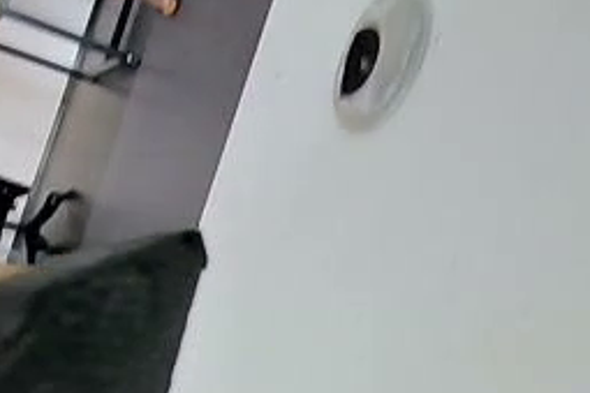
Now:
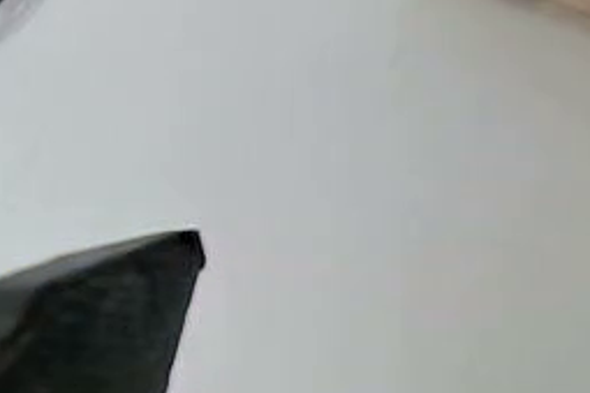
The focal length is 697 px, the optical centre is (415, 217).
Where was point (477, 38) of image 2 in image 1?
out of view
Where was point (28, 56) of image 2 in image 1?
[411, 147]
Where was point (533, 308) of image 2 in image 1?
out of view
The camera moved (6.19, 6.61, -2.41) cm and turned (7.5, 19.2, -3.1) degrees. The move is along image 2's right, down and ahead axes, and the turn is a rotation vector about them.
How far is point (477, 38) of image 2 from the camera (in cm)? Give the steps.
Match in image 1: out of view, so can't triangulate
Estimated depth ≈ 14.6 cm
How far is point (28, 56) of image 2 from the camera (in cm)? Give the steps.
Match in image 1: (411, 147)
Lens distortion: small
Without the rotation = (411, 147) rotated by (-7.5, -19.2, 3.1) degrees = (170, 231)
Disparity in y = 231 - 56 = 175 px
Pixels from centre = 231 - 217 = 14 px
Depth = (focal length · move down - pixels from centre · move ahead) / disparity = (697 · 6.61 - 14 · (-2.41)) / 175 = (4607.17 - (-33.74)) / 175 = 4640.91 / 175 = 26.5 cm
